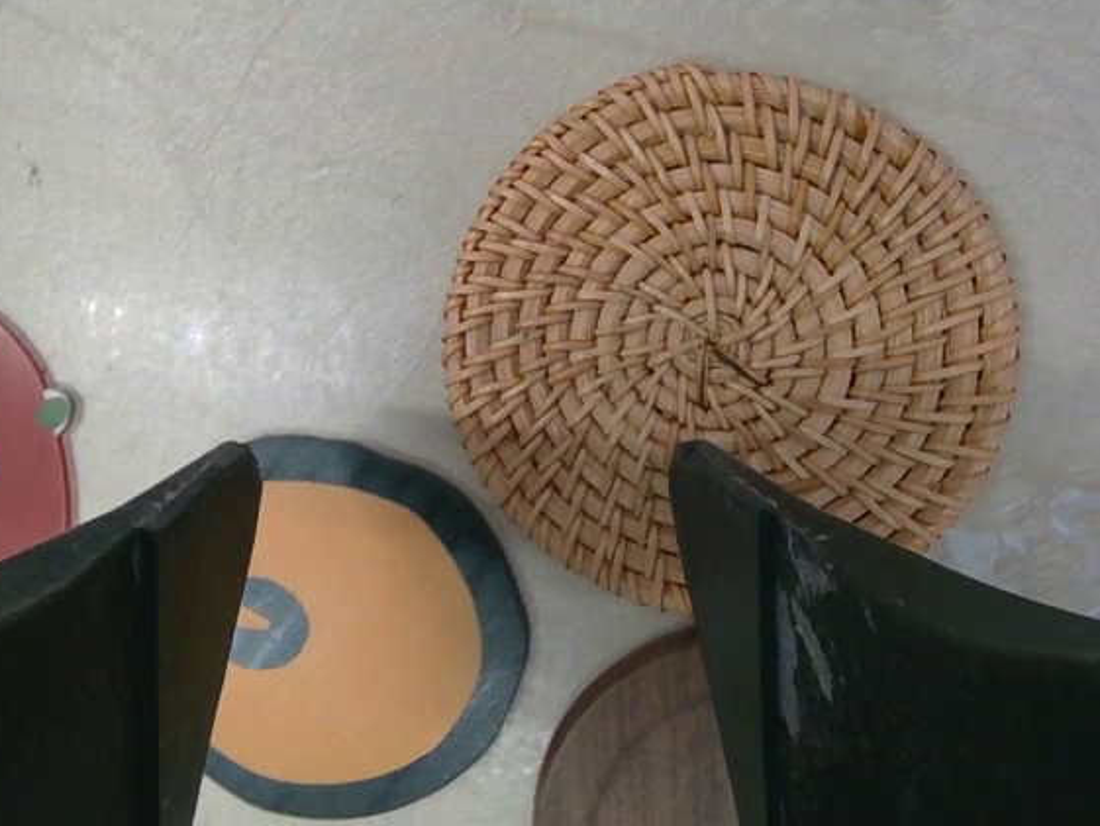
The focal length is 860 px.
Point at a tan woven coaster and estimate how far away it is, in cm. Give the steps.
Position in the image: (730, 281)
Endpoints: (449, 400), (1002, 252)
Apparent size = √((1002 − 449)² + (400 − 252)²) = 572 px
Physical size ≈ 9.9 cm
Distance from the camera = focal length × physical size ÷ apparent size = 860 × 9.9 ÷ 572 = 14.9 cm
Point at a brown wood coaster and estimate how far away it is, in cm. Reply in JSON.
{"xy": [632, 766], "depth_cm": 16.0}
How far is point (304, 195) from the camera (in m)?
0.174
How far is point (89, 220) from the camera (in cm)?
18.7
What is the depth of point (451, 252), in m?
0.167
